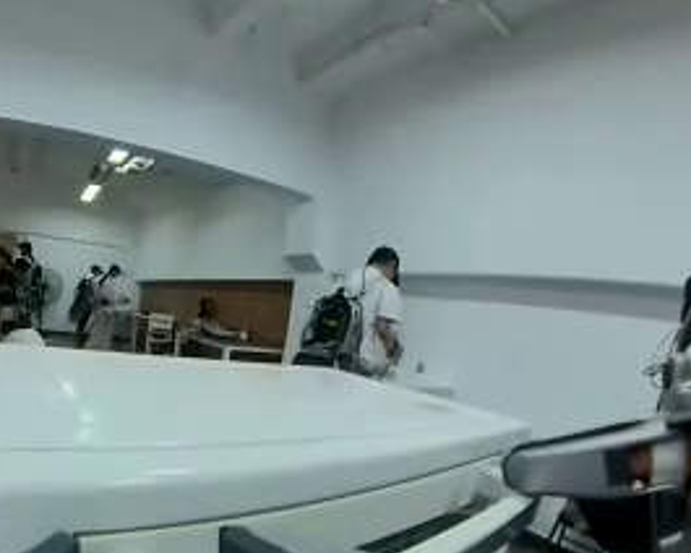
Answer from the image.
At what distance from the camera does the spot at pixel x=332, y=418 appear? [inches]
approx. 10.0 inches
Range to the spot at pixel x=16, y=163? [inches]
approx. 141.5 inches
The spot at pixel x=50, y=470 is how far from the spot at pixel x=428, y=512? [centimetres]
approx. 23.5 centimetres
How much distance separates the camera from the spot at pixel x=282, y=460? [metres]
approx. 0.159 metres
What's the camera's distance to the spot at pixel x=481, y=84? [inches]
approx. 110.6 inches
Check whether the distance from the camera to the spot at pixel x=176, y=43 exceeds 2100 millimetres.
yes
